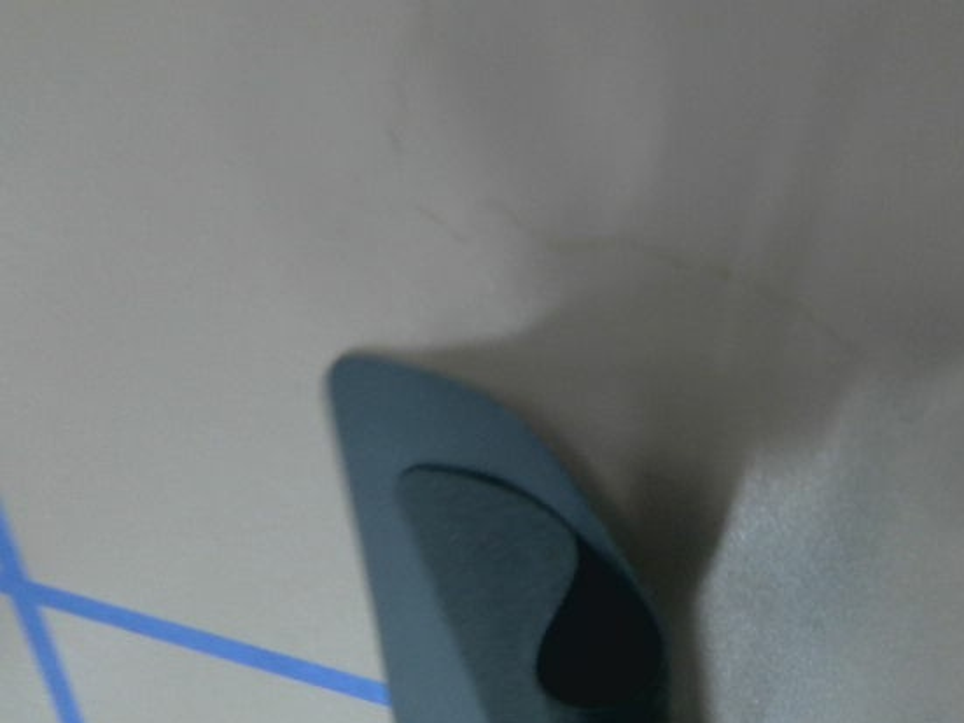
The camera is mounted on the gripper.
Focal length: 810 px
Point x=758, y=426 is 0cm above the work surface.
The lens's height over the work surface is 14cm.
